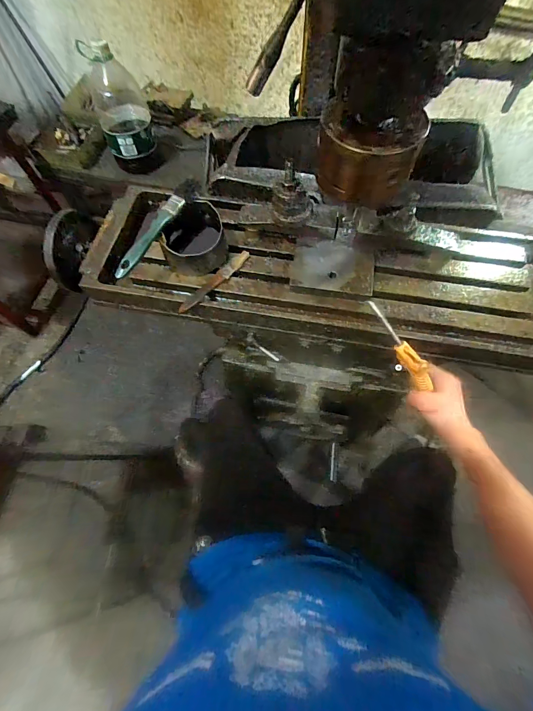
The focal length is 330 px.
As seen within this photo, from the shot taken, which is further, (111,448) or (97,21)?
(97,21)

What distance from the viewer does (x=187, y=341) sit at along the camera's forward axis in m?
1.402

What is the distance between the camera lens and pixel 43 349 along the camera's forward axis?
4.869 ft

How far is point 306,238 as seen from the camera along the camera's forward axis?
1.804 ft

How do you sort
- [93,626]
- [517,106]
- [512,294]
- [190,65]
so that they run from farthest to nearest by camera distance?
[190,65]
[517,106]
[93,626]
[512,294]

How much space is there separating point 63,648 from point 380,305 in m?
1.148

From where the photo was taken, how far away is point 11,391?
56.31 inches

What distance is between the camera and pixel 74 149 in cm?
127.1

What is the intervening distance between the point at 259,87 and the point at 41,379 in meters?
1.569

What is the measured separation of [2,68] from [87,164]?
73.3 cm

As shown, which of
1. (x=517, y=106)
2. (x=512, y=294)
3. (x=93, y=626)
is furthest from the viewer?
(x=517, y=106)

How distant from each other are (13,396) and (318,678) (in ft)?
5.448

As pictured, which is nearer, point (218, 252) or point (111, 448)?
point (218, 252)

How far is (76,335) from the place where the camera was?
5.044 feet

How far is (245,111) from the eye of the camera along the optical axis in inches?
59.29

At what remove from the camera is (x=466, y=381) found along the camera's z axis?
1696mm

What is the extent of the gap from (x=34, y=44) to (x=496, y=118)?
199.4 centimetres

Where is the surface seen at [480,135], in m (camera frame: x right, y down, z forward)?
(0.407, -0.419, 0.623)

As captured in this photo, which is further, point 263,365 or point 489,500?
point 263,365

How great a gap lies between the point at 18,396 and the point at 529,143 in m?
2.411

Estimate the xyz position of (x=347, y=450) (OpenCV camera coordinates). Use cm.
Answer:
(27.9, 32.8, 112.6)

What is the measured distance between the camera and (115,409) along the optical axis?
1407 millimetres

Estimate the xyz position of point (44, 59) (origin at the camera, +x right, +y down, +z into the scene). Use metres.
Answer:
(-1.009, -1.345, 1.488)
